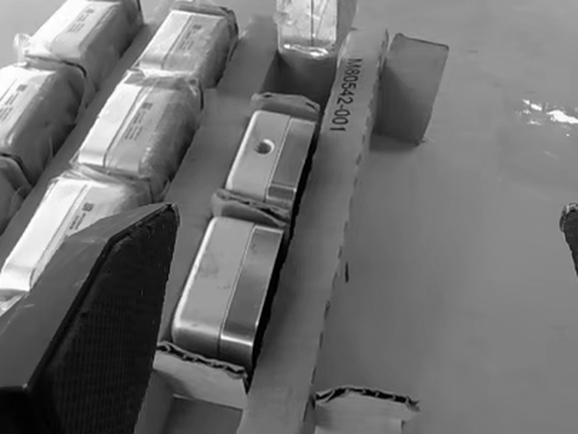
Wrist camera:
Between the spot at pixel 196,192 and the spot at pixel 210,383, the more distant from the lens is the spot at pixel 196,192.
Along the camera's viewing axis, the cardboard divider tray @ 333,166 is 0.186 m out.
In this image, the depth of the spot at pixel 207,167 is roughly 0.189 m.
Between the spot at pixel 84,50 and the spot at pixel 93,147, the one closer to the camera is the spot at pixel 93,147.
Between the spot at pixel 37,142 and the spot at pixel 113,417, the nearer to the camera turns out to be the spot at pixel 113,417.
